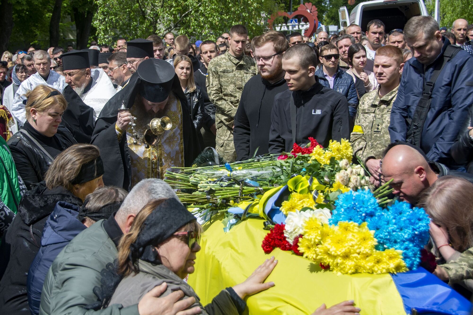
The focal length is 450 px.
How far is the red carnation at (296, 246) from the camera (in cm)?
240.0
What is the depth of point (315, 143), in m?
3.227
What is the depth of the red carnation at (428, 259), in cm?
232.8
